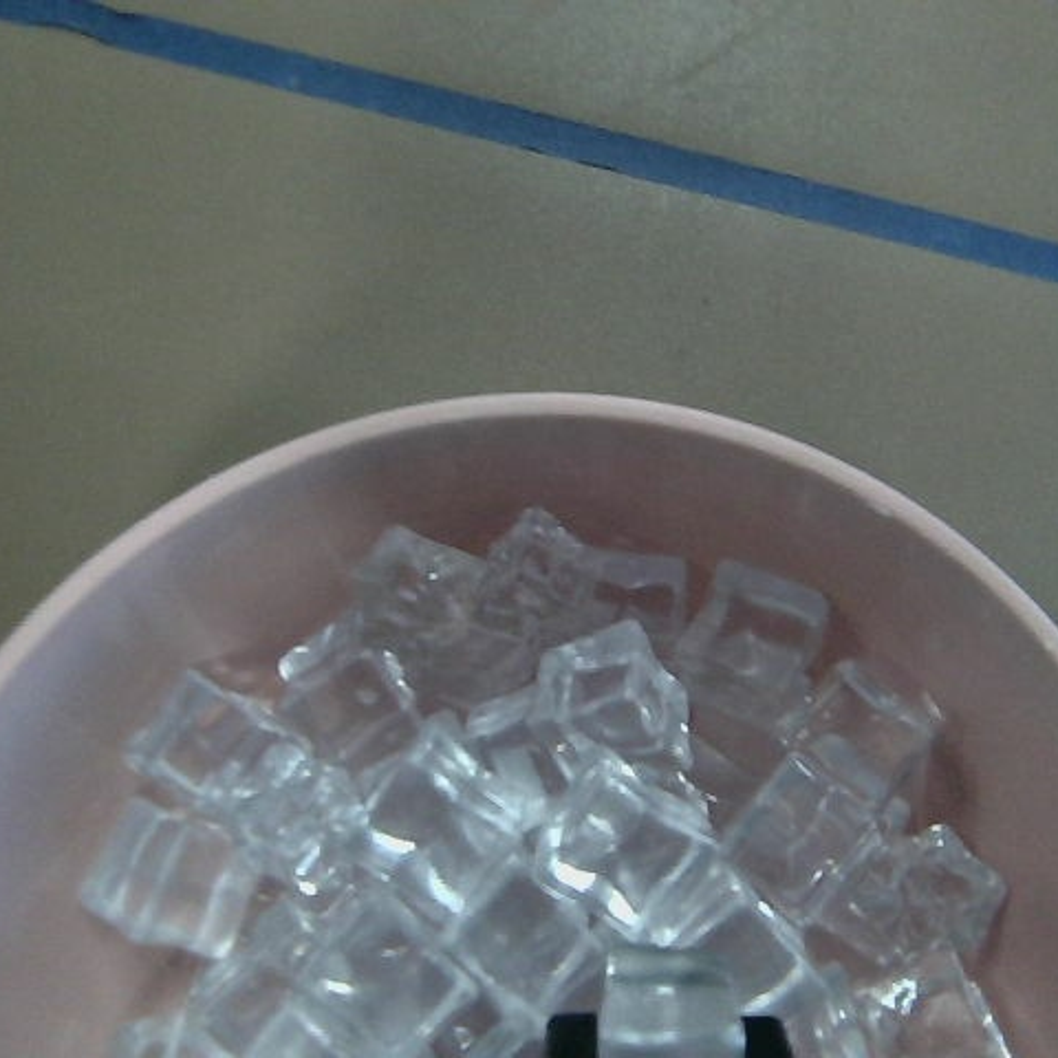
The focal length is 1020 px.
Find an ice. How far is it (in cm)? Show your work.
Location: (671, 1001)
Edges: (602, 1001), (737, 1001)
Span in the image = 737 - 602 = 135 px
Physical span ~ 1.9 cm
Depth = focal length * physical span / span in the image = 1020 * 1.9 / 135 = 14.4 cm
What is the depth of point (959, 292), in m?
0.26
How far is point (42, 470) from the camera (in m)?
0.24
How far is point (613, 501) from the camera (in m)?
0.19
